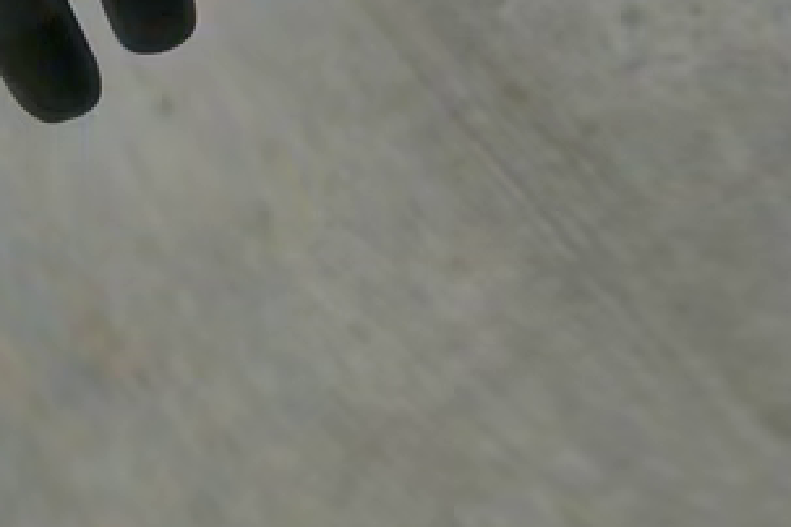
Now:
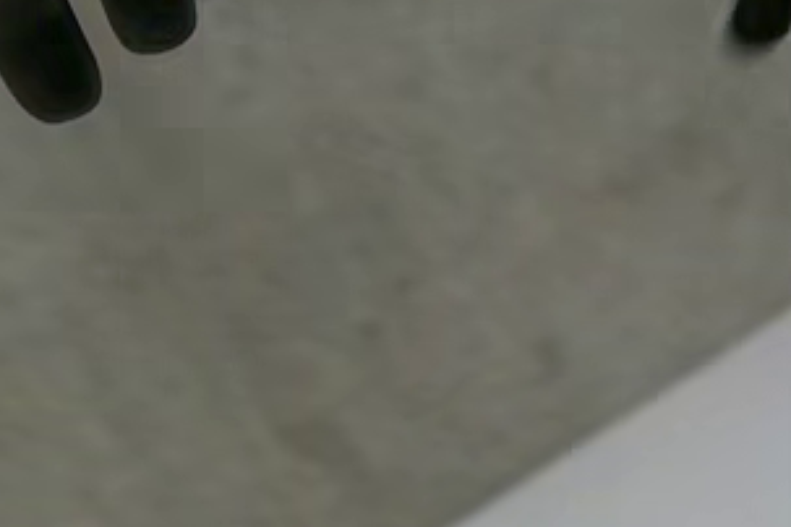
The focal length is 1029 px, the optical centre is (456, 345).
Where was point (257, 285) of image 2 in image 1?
[705, 264]
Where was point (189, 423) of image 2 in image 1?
[669, 431]
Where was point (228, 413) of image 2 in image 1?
[707, 411]
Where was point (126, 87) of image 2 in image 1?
[519, 87]
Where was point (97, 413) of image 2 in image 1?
[573, 440]
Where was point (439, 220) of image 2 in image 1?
out of view
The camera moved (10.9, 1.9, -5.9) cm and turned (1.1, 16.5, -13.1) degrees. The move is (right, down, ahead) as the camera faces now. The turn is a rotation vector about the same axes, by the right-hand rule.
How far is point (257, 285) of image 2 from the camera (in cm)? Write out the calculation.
Same point in image 1: (705, 264)
Lens distortion: small
Without the rotation = (705, 264) rotated by (-1.1, -16.5, 13.1) degrees = (416, 309)
Parallax in x = 416 − 257 = 159 px
Pixels from centre = 416 − 456 = -40 px
Depth = (focal length × move right − pixels from centre × move ahead) ÷ parallax = (1029 × 10.9 − (-40) × (-5.9)) ÷ 159 = (11216.1 − 236) ÷ 159 = 10980.1 ÷ 159 = 69.1 cm
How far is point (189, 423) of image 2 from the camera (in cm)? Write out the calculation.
Same point in image 1: (669, 431)
Lens distortion: small
Without the rotation = (669, 431) rotated by (-1.1, -16.5, 13.1) degrees = (345, 461)
Parallax in x = 345 − 189 = 156 px
Pixels from centre = 345 − 456 = -111 px
Depth = (focal length × move right − pixels from centre × move ahead) ÷ parallax = (1029 × 10.9 − (-111) × (-5.9)) ÷ 156 = (11216.1 − 654.9) ÷ 156 = 10561.2 ÷ 156 = 67.7 cm
